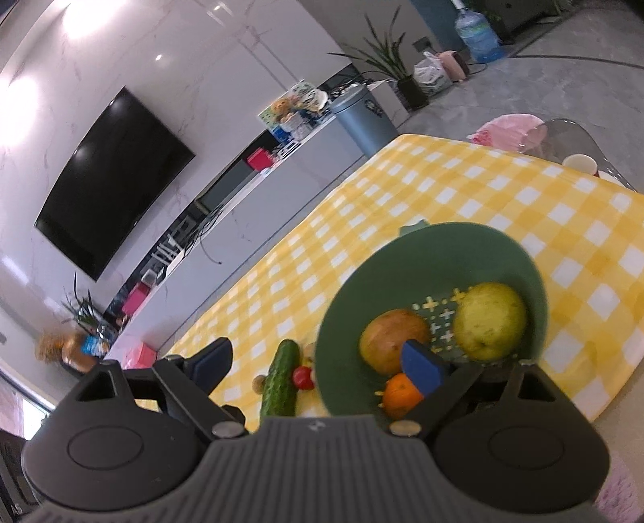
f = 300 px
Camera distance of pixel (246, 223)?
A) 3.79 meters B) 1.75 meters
B)

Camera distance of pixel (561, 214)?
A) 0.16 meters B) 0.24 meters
B)

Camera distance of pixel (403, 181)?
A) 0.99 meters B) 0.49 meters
B)

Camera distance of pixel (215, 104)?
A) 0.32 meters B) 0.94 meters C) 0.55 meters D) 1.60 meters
D)

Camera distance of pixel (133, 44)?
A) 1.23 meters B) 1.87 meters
A)

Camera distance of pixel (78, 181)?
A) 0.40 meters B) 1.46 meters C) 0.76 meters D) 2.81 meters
B)

